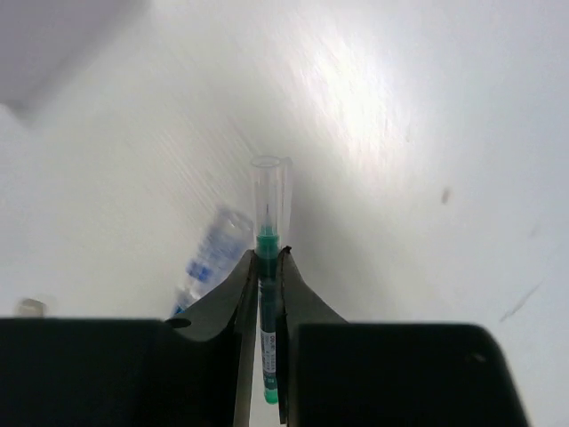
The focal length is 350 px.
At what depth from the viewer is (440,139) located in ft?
0.886

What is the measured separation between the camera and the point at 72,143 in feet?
0.992

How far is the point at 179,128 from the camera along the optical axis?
0.951ft

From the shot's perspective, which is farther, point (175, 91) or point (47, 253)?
point (47, 253)

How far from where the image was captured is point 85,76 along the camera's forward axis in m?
0.290

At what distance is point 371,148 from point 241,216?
0.121 metres

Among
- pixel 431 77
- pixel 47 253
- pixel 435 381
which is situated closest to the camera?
pixel 435 381

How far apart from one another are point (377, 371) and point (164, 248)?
0.994 feet

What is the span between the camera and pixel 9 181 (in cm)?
31.5

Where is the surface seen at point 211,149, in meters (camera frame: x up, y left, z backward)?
(0.058, 0.061, -0.290)

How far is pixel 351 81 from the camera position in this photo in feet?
0.882

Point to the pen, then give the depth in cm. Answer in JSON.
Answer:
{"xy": [268, 214], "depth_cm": 29.4}

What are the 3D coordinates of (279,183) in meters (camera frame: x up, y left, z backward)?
(0.029, 0.004, -0.289)

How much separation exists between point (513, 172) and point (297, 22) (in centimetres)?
20.4

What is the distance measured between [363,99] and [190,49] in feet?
0.470

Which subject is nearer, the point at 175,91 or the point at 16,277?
the point at 175,91

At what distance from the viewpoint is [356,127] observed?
0.275m

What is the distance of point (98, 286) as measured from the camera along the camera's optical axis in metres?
0.325
